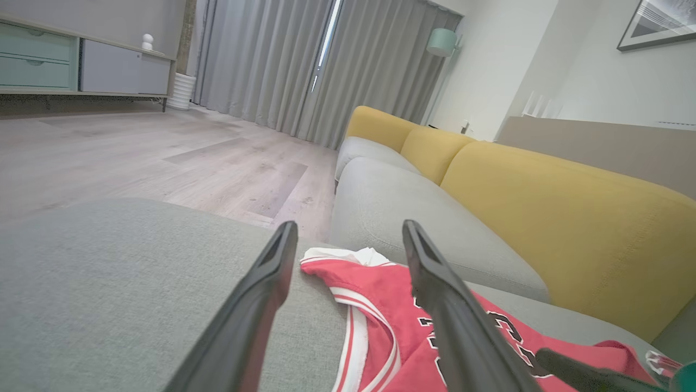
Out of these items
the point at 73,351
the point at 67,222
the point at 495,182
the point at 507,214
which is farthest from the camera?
the point at 495,182

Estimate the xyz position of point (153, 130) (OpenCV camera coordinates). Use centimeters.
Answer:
(-139.7, -55.6, 185.6)

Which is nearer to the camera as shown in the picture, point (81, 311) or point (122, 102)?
point (81, 311)

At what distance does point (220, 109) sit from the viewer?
3.415 metres

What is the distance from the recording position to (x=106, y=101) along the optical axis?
2.167 m

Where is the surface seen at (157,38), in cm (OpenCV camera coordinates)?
(-185.5, -165.9, 248.4)

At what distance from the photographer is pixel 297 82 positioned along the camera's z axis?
10.972ft

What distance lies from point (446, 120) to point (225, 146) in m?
2.102

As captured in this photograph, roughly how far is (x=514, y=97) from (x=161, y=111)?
115.00 inches

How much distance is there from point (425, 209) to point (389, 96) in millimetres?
2960

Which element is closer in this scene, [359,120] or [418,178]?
[418,178]

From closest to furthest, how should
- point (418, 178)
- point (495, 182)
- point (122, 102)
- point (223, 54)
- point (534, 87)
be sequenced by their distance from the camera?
point (495, 182) < point (418, 178) < point (534, 87) < point (122, 102) < point (223, 54)

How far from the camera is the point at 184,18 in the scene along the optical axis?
2.481m

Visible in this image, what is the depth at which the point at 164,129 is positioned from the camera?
1965mm

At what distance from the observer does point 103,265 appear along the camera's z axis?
0.247 metres

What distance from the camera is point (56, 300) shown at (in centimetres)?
20.0

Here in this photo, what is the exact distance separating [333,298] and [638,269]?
771 mm

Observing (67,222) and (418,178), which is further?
(418,178)

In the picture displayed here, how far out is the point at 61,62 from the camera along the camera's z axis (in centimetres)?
140.0

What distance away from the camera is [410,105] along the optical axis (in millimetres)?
3467

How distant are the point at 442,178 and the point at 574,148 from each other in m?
0.690

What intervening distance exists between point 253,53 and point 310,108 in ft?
3.088

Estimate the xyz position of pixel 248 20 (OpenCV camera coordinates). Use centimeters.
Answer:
(-119.8, -224.9, 309.7)
